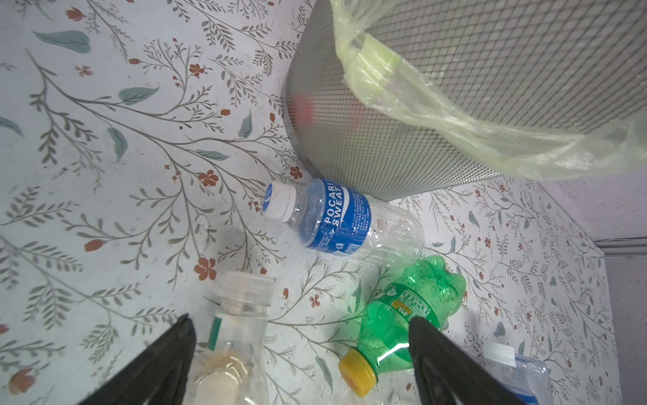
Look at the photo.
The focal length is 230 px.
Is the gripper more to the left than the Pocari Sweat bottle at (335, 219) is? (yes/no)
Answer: yes
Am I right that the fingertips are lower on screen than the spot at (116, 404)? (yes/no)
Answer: no
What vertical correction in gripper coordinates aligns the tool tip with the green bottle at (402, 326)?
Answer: down 9.7 cm
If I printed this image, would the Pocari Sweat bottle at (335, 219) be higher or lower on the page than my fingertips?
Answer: higher
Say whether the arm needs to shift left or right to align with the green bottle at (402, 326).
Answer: right
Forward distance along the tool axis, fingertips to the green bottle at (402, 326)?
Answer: 7.0 cm
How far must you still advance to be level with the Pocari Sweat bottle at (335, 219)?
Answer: 9.6 cm
